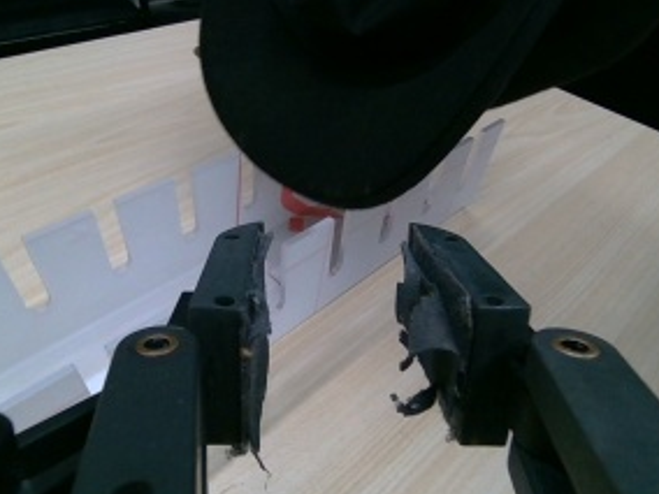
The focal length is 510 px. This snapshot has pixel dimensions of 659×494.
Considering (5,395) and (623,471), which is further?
(5,395)

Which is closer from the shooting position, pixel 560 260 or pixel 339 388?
pixel 339 388

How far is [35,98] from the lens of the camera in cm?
38.7

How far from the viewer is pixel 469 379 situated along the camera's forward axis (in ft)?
0.262

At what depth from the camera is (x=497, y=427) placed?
0.271 ft

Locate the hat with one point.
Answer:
(384, 68)

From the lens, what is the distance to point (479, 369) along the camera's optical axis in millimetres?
79

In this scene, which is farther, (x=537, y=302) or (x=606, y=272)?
(x=606, y=272)

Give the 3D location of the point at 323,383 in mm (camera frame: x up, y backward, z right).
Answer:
(-64, -238, -3)

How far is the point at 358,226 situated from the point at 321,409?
86mm

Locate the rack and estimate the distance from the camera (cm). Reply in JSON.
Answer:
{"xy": [82, 251], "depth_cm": 20.6}

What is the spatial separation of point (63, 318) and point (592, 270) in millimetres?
303

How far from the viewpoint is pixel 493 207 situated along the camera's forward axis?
361 millimetres

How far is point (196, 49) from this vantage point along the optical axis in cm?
48.7

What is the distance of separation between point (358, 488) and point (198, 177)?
0.500 feet

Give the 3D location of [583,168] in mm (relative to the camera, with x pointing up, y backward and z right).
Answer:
(64, -418, 204)

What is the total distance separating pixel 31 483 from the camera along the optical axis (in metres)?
0.059

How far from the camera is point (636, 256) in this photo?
1.124ft

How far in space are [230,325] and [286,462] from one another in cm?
15.4
